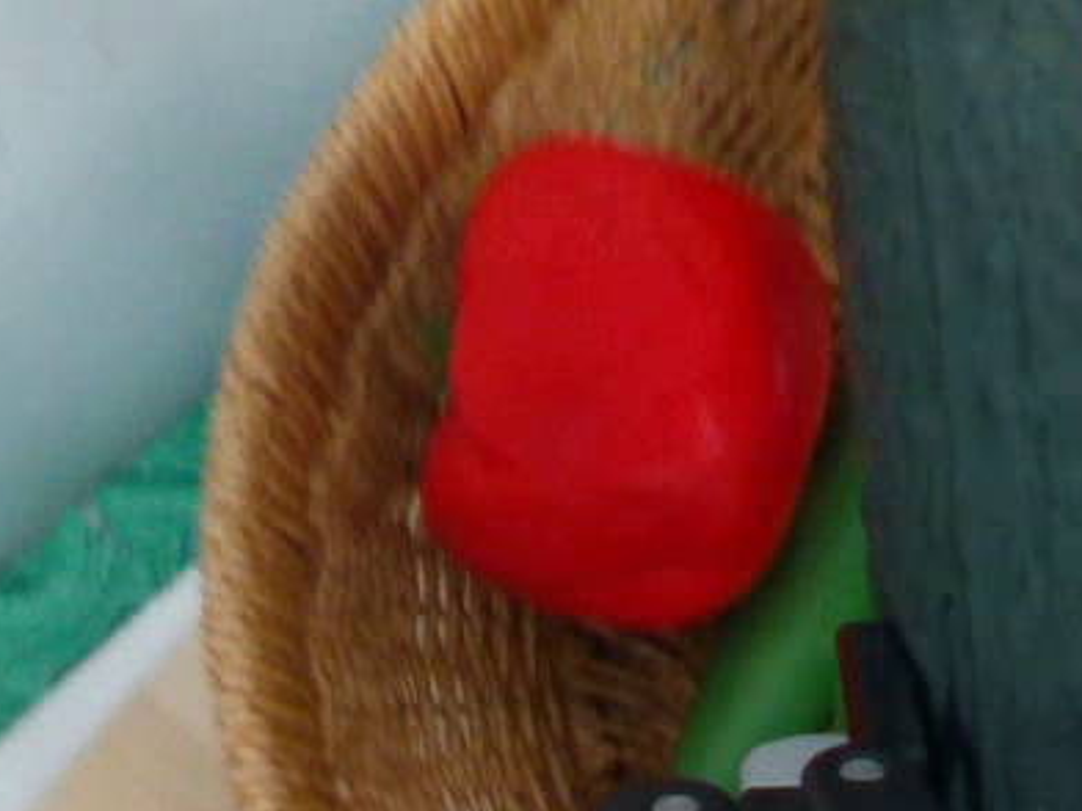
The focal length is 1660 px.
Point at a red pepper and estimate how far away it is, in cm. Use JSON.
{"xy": [627, 373], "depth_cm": 26.3}
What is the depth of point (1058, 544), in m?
0.177
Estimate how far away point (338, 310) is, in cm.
27.6
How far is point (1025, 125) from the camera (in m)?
0.182
